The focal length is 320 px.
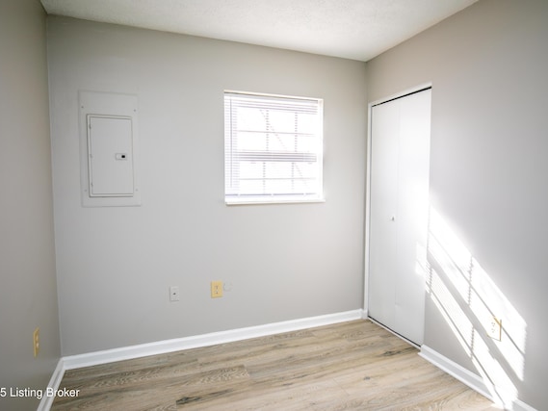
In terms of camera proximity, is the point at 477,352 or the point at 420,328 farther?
the point at 420,328

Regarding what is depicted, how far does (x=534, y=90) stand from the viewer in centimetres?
169

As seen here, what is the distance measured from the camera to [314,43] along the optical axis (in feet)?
8.60

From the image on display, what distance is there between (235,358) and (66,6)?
2.70 m

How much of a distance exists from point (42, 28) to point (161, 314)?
2151mm

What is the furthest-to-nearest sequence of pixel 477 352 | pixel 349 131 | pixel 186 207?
pixel 349 131 > pixel 186 207 > pixel 477 352

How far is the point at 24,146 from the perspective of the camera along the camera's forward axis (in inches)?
67.7

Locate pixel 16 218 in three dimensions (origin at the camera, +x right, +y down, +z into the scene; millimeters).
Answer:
(-1279, 62, 1594)

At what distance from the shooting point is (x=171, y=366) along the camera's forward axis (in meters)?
2.33

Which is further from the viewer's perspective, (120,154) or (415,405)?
(120,154)

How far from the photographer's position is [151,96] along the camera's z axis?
2403 millimetres

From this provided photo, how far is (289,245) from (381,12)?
1.92m

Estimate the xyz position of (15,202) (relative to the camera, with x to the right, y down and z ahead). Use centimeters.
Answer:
(-128, -1, 159)

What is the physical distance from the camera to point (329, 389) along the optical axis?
205 cm

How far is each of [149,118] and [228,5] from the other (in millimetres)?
978

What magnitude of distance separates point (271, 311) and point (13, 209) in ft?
6.59

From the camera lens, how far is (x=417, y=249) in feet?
8.33

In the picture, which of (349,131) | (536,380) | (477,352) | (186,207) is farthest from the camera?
(349,131)

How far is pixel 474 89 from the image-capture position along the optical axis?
2.03 meters

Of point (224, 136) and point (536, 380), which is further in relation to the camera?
point (224, 136)

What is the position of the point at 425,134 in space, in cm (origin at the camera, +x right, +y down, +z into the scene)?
(118, -55, 244)

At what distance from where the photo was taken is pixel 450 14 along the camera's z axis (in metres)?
2.15

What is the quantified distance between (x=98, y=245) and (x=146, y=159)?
0.73 metres
